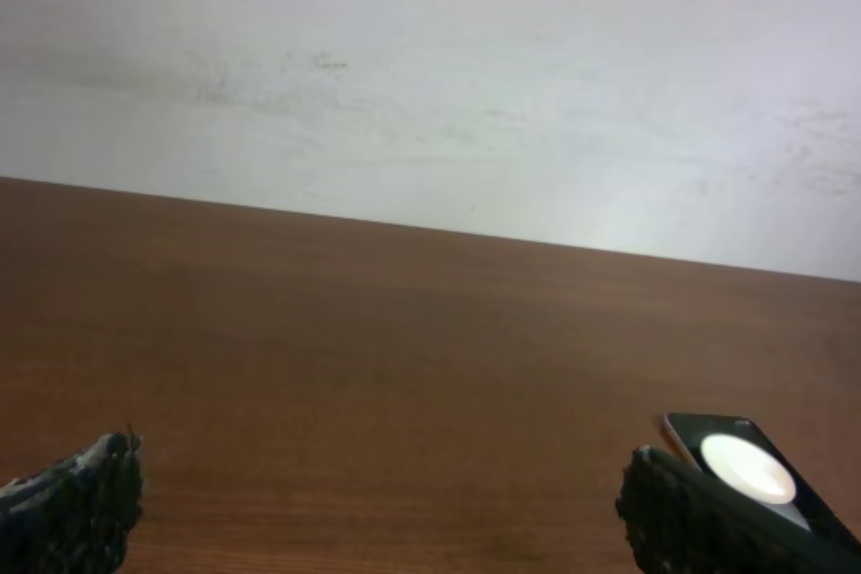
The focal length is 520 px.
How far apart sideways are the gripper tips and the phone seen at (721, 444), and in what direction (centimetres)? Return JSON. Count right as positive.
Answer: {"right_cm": 23}
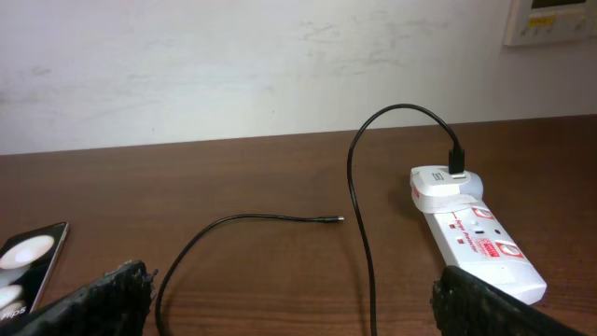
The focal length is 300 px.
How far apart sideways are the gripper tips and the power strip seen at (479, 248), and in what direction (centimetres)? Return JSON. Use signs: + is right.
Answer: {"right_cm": 17}
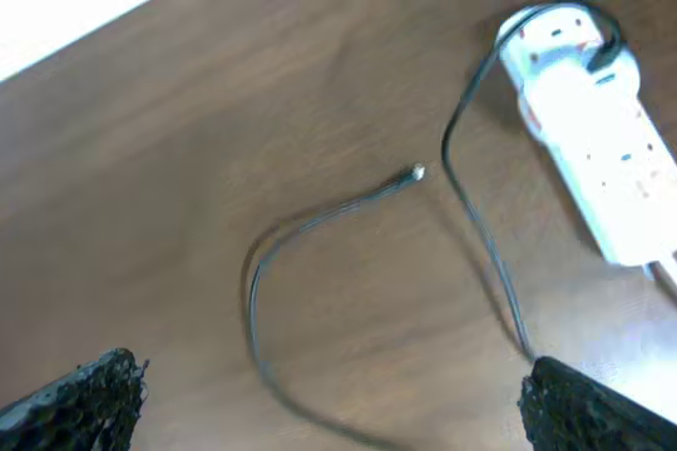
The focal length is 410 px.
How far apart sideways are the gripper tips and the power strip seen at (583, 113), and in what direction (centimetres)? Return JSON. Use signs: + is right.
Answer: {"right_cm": 17}
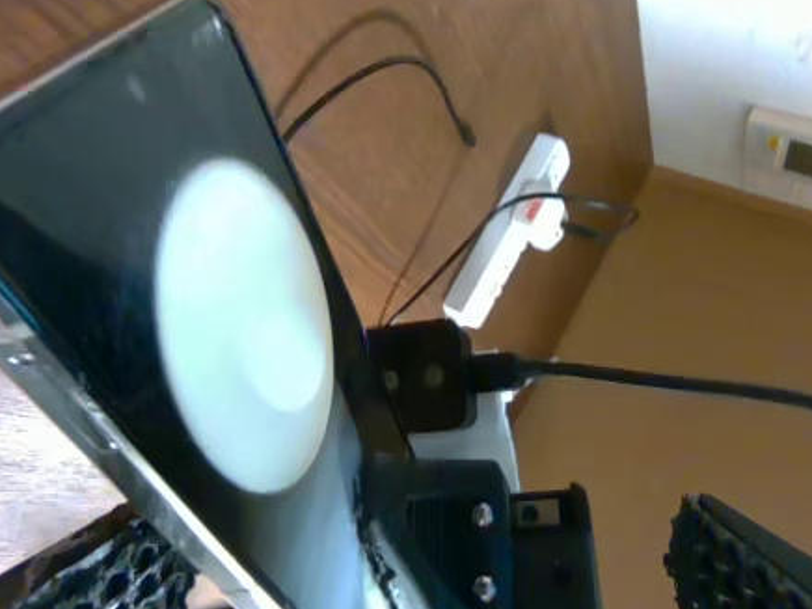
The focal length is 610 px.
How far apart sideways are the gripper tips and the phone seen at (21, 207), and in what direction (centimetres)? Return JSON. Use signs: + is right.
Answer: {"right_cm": -4}
